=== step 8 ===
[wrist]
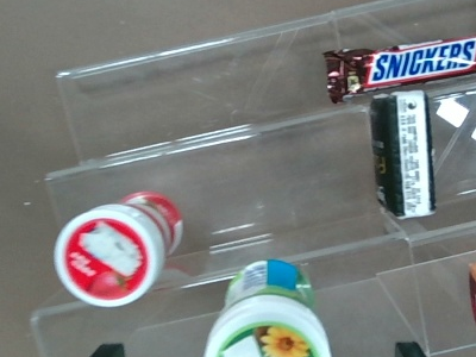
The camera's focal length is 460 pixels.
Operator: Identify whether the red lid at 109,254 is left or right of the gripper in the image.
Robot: Left.
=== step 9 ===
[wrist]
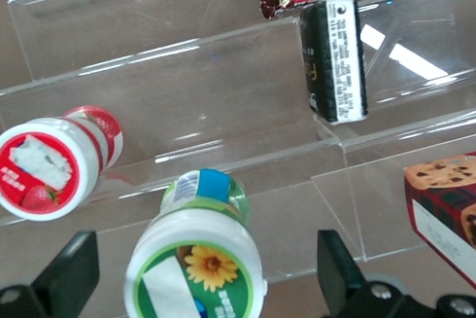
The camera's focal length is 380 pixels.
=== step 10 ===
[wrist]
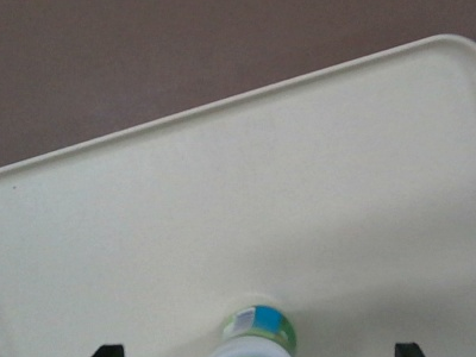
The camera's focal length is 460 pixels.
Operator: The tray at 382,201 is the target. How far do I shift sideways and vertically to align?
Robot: 7 cm right, 3 cm up.
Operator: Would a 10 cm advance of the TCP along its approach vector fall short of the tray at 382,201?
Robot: Yes.
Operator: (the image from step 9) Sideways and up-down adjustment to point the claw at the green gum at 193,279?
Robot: 0 cm left, 1 cm down.
